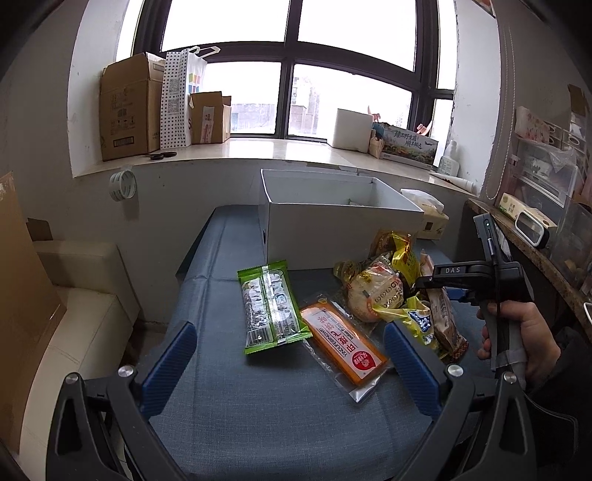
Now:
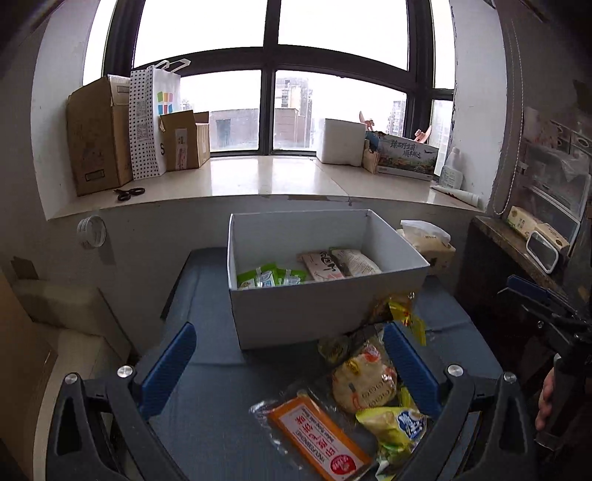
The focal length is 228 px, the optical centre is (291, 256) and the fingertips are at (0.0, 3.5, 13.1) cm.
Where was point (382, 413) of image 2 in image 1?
[394, 309]
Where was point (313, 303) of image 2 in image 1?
[332, 225]
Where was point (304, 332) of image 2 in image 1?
[322, 255]
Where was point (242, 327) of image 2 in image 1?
[272, 242]
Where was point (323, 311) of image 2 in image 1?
[339, 235]
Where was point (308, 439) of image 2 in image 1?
[330, 335]
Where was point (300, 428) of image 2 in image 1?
[323, 326]
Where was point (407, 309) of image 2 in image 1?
[407, 241]
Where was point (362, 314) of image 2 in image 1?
[370, 246]
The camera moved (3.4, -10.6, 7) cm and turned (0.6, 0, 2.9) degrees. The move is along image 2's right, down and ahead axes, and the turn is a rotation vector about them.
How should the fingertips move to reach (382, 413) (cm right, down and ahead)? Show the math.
In image 1: (394, 309)
Lens distortion: too large to triangulate
Depth by eye ≈ 18.7 cm
Right of the camera ≈ 9.8 cm
Down from the camera ≈ 16.7 cm
Offset = (right, down, depth) - fingertips = (9.8, 16.7, 18.7) - (0.0, 3.5, 13.1) = (9.8, 13.2, 5.6) cm
If I closed now, would that point be between the fingertips? no
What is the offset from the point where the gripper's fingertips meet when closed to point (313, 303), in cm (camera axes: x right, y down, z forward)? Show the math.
In image 1: (332, 225)
Lens distortion: small
Corrected for the turn = (332, 225) rotated by (-0.6, 0, -2.9) degrees = (330, 225)
Parallax in y = 225 - 303 = -78 px
Pixels from centre = 225 - 256 = -31 px
Depth = (focal length * move down - pixels from centre * move ahead) / parallax = (228 * (-10.6) - (-31) * 7) / (-78) = (-2416.8 - (-217)) / (-78) = -2199.8 / (-78) = 28.2 cm
Right of the camera = (x - centre x) * depth / focal length = (313 - 291) * 28.2 / 228 = 2.7 cm
Down from the camera = (y - centre y) * depth / focal length = (303 - 256) * 28.2 / 228 = 5.8 cm
Offset = (right, down, depth) - fingertips = (2.7, 5.8, 28.2) - (0.0, 3.5, 13.1) = (2.7, 2.3, 15.1) cm
If I closed now, would that point be between the fingertips? no
